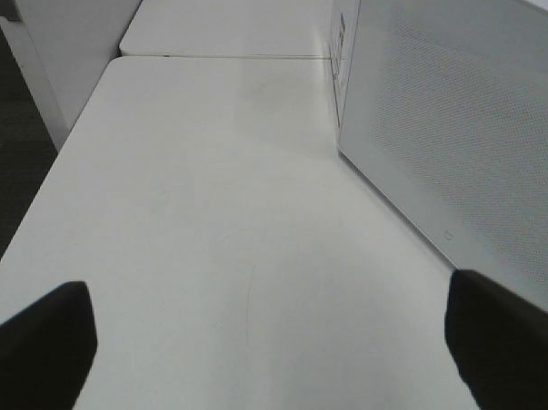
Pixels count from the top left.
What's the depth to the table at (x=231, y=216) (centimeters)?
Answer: I'd say 48.2 centimeters.
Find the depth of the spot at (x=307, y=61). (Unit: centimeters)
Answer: Approximately 69.1 centimeters.
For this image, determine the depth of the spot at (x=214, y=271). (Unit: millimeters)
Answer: I'd estimate 435 millimeters.
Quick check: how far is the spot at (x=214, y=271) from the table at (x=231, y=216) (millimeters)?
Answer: I get 71 millimeters.
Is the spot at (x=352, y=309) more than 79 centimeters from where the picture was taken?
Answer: no
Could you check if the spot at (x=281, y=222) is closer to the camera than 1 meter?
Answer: yes
